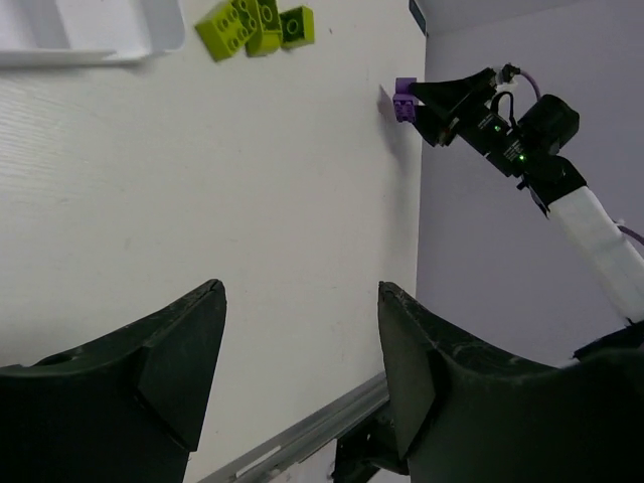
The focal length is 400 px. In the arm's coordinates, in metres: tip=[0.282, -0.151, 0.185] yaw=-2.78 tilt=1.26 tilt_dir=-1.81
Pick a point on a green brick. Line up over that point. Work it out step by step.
Green brick: pixel (222, 30)
Where the gripper would land: (58, 274)
Error right in the image ≈ 0.104 m
Error up in the image ≈ 0.190 m
Image right, in the arm's axes = (cos(yaw), sin(yaw)) = (cos(-2.78), sin(-2.78)) = (-0.935, -0.354)
Image up, in the arm's axes = (-sin(yaw), cos(yaw)) = (0.354, -0.935)
Move = error right * image right + error up * image up = 0.104 * (-0.935, -0.354) + 0.190 * (0.354, -0.935) = (-0.030, -0.214) m
Target = tip + move = (0.282, -0.151) + (-0.030, -0.214) = (0.252, -0.365) m
Length of the move = sqrt((-0.030)^2 + (-0.214)^2) = 0.216 m
Lined up already (within 0.02 m)? 0.216 >= 0.02, so no
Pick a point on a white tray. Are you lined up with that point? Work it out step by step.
White tray: pixel (43, 32)
Where the gripper would land: (58, 274)
Error right in the image ≈ -0.014 m
Error up in the image ≈ 0.137 m
Image right, in the arm's axes = (cos(yaw), sin(yaw)) = (cos(-2.78), sin(-2.78)) = (-0.935, -0.354)
Image up, in the arm's axes = (-sin(yaw), cos(yaw)) = (0.354, -0.935)
Move = error right * image right + error up * image up = -0.014 * (-0.935, -0.354) + 0.137 * (0.354, -0.935) = (0.062, -0.123) m
Target = tip + move = (0.282, -0.151) + (0.062, -0.123) = (0.344, -0.274) m
Length of the move = sqrt(0.062^2 + (-0.123)^2) = 0.138 m
Lined up (within 0.02 m)? 0.138 >= 0.02, so no
